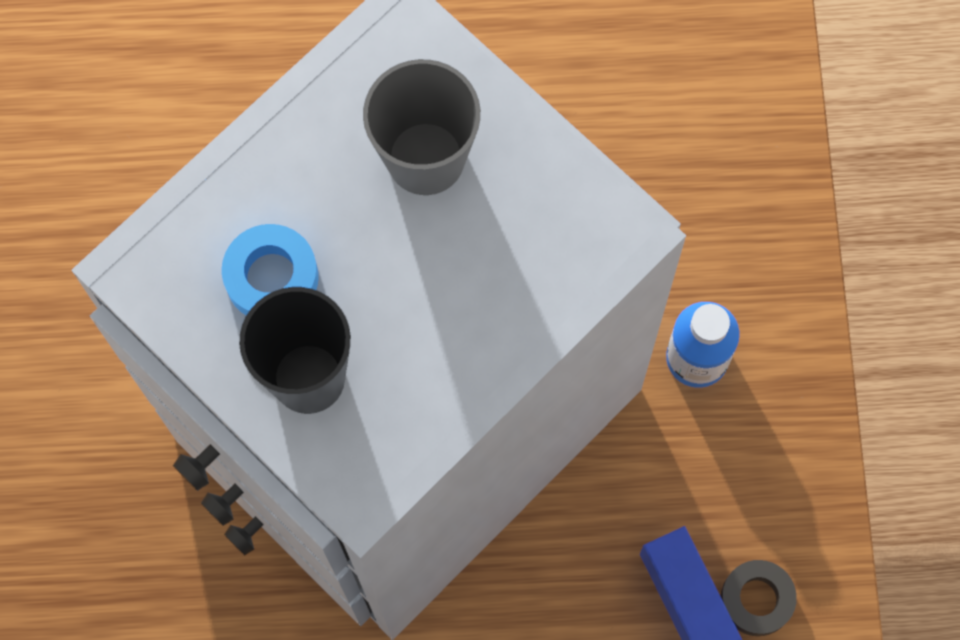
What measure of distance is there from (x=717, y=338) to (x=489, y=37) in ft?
1.23

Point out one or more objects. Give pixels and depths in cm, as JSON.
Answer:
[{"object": "cup", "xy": [422, 123], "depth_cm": 133.3}]

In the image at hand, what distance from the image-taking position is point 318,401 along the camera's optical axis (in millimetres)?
1241

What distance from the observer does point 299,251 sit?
1.29 meters

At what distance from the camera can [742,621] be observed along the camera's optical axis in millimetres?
1642

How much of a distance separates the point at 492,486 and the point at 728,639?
273 mm

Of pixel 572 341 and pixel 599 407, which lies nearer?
pixel 572 341

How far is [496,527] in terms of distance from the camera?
1.65m

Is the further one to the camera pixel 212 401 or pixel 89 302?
pixel 89 302

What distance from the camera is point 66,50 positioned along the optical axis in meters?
1.80

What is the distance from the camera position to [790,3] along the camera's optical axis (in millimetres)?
1813

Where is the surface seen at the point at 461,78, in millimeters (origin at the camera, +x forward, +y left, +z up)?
(1262, 12, 151)

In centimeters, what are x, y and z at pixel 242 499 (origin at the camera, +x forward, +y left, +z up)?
(157.5, 18.5, -14.0)

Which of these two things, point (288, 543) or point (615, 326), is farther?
point (288, 543)

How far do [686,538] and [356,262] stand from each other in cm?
45.7

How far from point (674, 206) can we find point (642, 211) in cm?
44.6

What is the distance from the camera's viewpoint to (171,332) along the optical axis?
4.266ft

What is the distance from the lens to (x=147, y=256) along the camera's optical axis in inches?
51.75
